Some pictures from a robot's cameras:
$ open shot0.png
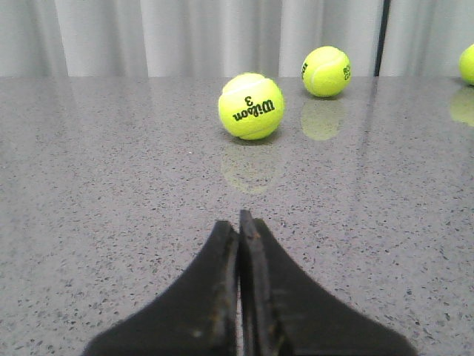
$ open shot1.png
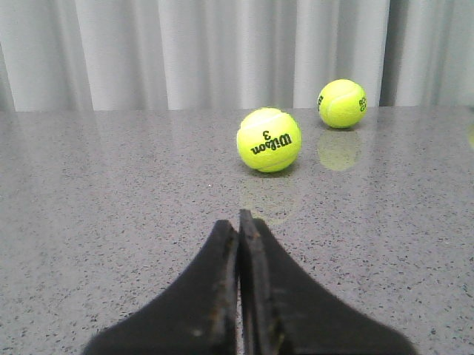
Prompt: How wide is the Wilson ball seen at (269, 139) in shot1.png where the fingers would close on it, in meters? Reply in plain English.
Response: A grasp on the Wilson ball seen at (269, 139) in shot1.png requires a jaw opening of about 0.070 m.

